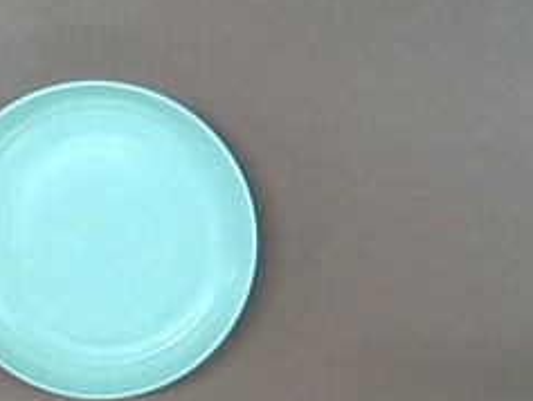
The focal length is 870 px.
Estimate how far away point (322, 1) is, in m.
0.541
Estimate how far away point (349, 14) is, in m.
0.542
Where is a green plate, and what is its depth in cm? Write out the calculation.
Position in the image: (95, 210)
Edges: (96, 82), (96, 397)
Size in pixels = 397 - 82 = 315 px
Physical size ~ 19.8 cm
Depth = focal length * physical size / size in pixels = 870 * 19.8 / 315 = 54.7 cm
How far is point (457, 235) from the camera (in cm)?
56.0
